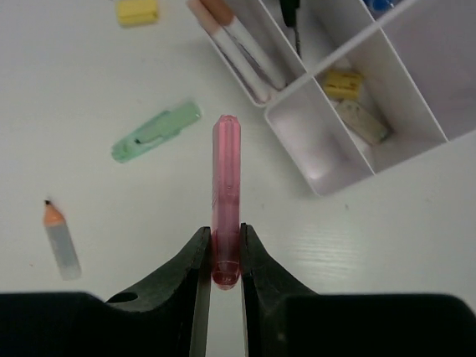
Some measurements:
Tell me which is bigger: the orange-tipped grey marker at [55, 225] or the pink pen at [226, 131].
Answer:
I'd go with the orange-tipped grey marker.
I need to know which is nearer the camera, the orange-tipped grey marker at [55, 225] or the pink pen at [226, 131].
Answer:
The pink pen.
Would a 0.06 metres slot accommodate the orange-tipped grey marker at [55, 225] widthwise?
Answer:
Yes
Please work out how wide the pink pen at [226, 131] is.
Answer:
I'd put it at 0.011 metres.
What's the length of the vector from the orange-tipped grey marker at [55, 225] to the pink pen at [226, 131]?
Answer:
roughly 0.328 metres
